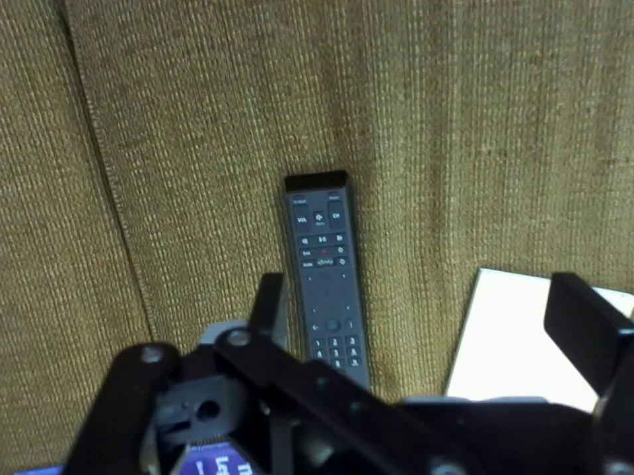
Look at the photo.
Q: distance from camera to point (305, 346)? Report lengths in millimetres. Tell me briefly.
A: In this image, the depth of point (305, 346) is roughly 389 mm.
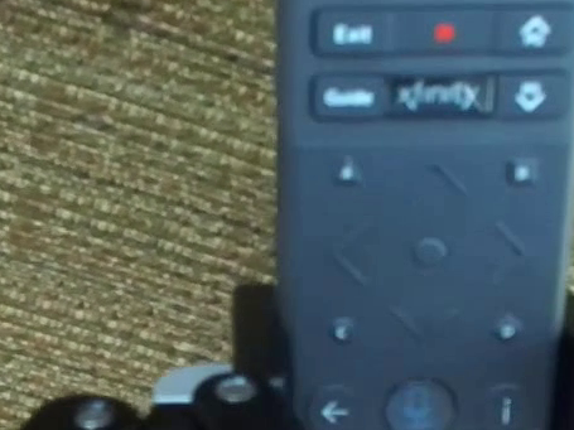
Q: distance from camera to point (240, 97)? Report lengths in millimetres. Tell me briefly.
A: In this image, the depth of point (240, 97) is roughly 183 mm.
